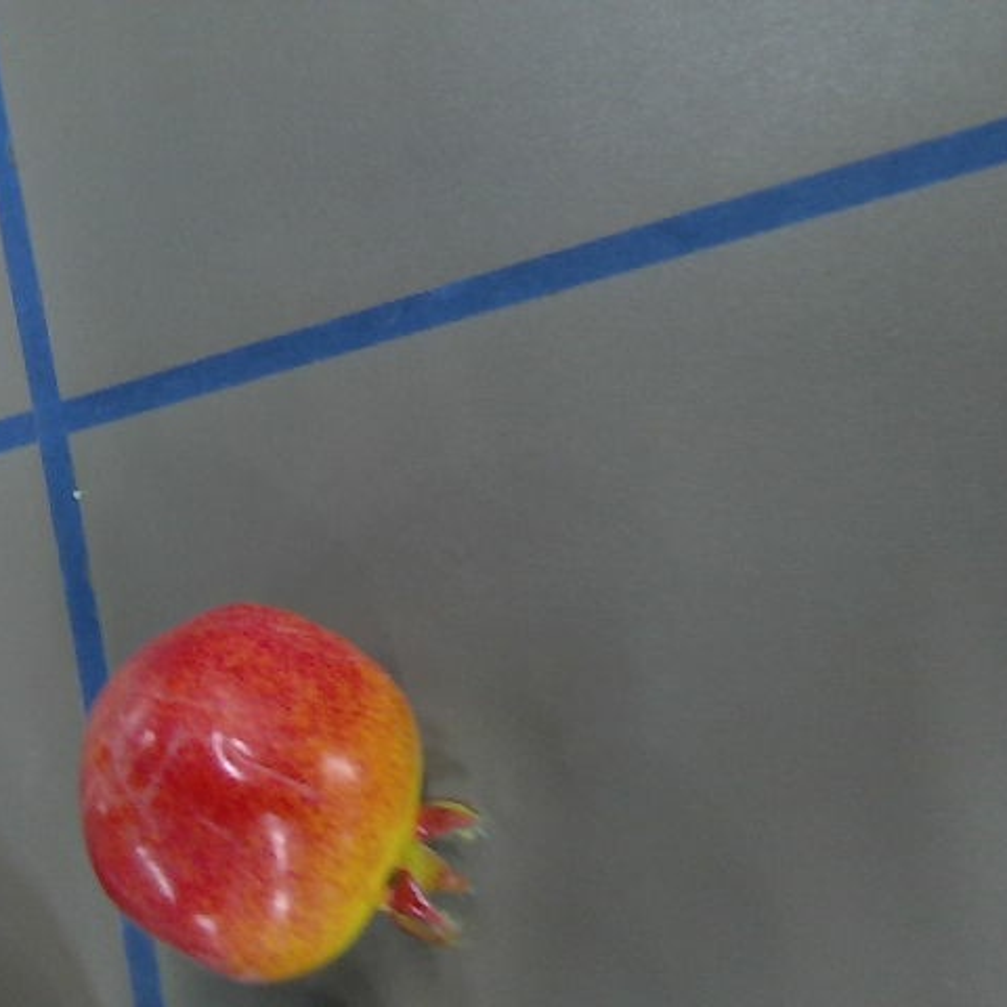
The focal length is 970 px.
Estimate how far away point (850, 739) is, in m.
0.219
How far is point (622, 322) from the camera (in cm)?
23.8
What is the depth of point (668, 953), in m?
0.230
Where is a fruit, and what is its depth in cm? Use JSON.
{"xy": [256, 817], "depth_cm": 19.7}
